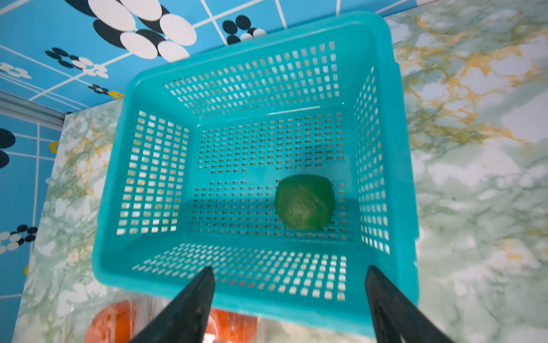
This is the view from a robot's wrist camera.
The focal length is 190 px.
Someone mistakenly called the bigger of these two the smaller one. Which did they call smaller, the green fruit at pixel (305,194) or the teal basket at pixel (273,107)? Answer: the teal basket
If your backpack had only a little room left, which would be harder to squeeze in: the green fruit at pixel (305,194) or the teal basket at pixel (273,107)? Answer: the teal basket
